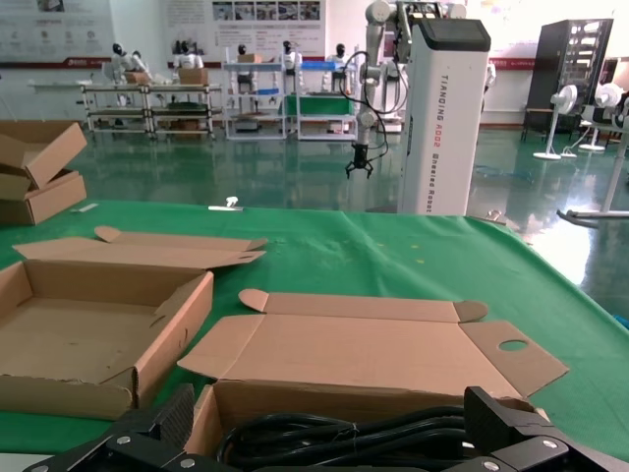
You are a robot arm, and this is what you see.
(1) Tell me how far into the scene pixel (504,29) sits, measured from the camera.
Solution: 527.9 cm
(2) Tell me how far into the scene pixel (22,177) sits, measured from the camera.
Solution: 66.3 cm
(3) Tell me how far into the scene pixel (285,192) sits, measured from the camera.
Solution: 342.8 cm
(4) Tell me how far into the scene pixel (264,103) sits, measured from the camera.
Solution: 592.9 cm
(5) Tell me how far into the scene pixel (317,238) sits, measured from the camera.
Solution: 68.4 cm
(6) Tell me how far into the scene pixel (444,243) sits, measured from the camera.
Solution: 66.3 cm
